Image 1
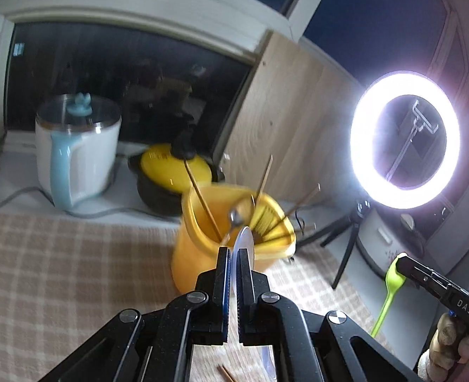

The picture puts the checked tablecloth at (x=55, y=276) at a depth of 8.2 in.
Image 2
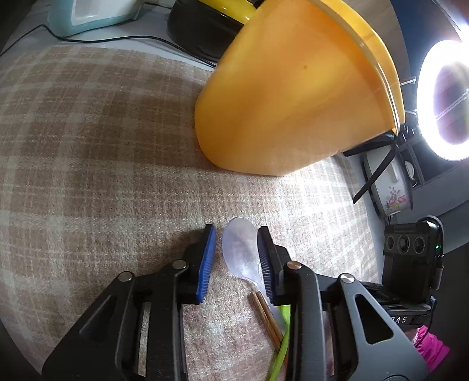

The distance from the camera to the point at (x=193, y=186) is 5.3 in.
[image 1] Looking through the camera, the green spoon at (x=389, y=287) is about 6.9 in away.
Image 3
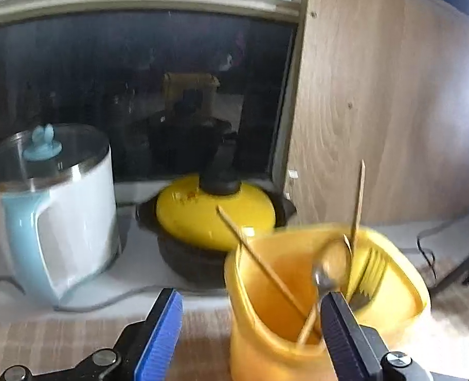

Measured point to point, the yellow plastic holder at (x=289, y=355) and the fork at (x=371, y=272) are 5.4 in apart.
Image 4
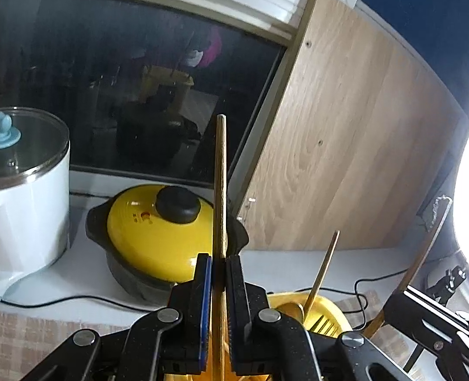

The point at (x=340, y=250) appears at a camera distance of 22.1 in.
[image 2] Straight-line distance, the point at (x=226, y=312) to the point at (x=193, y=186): 3.9 in.
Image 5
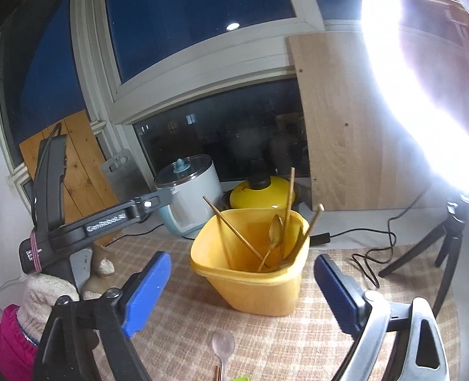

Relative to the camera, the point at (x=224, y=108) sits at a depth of 21.0 in.
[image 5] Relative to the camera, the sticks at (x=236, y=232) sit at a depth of 11.5 in.
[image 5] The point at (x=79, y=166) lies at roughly 19.2 in from the camera.
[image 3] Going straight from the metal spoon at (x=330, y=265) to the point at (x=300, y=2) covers 13.9 in.
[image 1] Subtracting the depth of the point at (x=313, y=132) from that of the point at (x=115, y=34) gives -9.4 in.
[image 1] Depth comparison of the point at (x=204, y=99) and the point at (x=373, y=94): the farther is the point at (x=204, y=99).
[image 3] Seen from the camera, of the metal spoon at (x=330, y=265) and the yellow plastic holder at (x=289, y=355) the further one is the metal spoon.
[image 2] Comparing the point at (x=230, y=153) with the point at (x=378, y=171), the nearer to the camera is the point at (x=230, y=153).
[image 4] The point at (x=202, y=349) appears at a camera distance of 2.6 in.
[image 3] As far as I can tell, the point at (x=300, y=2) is 15.1 in from the camera.
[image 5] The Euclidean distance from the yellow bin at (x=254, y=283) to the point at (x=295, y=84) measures 18.1 in.
